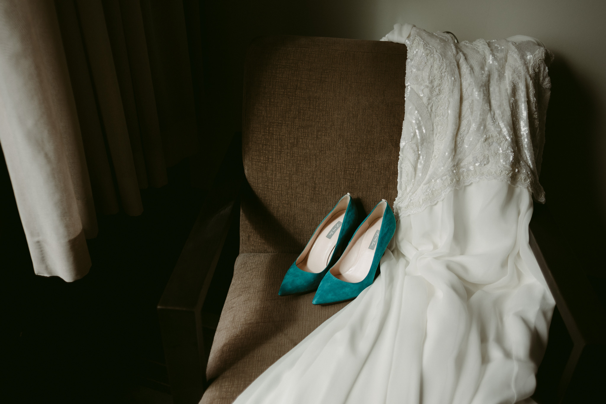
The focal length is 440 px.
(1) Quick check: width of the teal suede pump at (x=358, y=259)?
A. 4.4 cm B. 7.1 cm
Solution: B.
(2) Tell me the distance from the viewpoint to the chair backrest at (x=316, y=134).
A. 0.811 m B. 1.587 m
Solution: A.
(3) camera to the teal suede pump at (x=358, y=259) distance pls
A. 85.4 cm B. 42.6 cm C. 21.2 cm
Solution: A.
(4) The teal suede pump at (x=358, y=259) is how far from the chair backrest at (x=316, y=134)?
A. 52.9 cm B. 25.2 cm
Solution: B.
